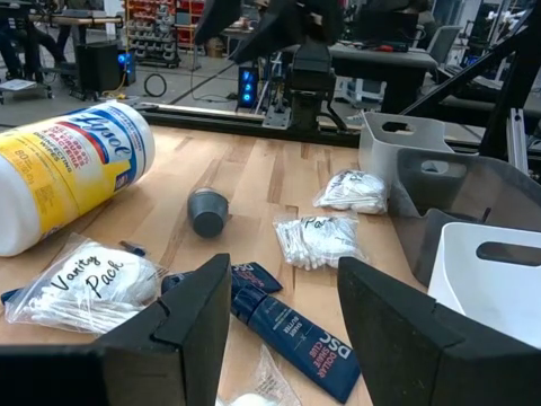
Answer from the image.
depth reading for point (328, 208) ... 495 mm
depth reading for point (116, 81) ... 3394 mm
camera range gap point (380, 152) over point (532, 378) ... 454 mm
camera depth of point (193, 211) ... 390 mm
measured distance point (380, 152) to point (35, 86) ... 3560 mm
point (367, 132) vs point (35, 86) nearer camera ... point (367, 132)
